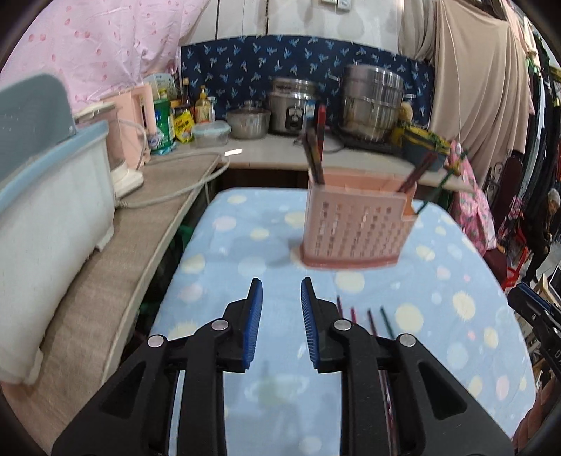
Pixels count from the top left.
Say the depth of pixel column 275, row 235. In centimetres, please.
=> Pixel column 275, row 235 sits about 41.2 centimetres away.
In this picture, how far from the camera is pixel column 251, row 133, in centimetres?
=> Approximately 80.3 centimetres.
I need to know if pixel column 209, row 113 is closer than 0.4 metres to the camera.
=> no
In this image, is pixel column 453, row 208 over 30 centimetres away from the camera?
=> yes
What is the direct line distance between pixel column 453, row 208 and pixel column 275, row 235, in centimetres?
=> Just about 94.5 centimetres.
